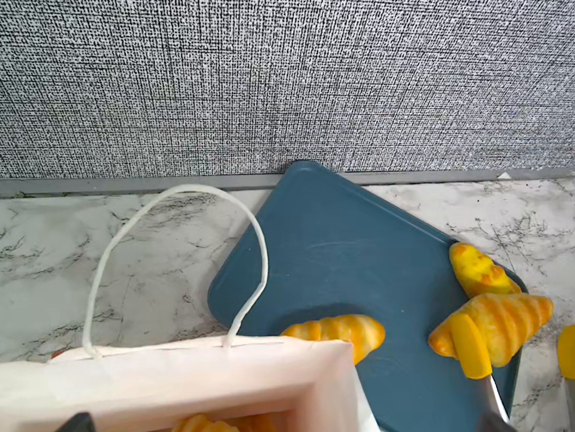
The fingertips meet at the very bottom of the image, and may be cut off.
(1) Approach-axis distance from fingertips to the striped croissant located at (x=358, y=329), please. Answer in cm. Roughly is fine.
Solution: 26 cm
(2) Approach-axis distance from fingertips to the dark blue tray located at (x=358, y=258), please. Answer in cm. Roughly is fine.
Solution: 37 cm
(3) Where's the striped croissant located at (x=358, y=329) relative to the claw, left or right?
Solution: Right
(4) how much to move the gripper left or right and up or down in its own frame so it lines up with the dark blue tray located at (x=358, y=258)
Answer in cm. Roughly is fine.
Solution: 11 cm to the right, 20 cm down
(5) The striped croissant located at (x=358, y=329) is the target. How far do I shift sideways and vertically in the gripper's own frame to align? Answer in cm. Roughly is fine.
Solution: 9 cm to the right, 21 cm down
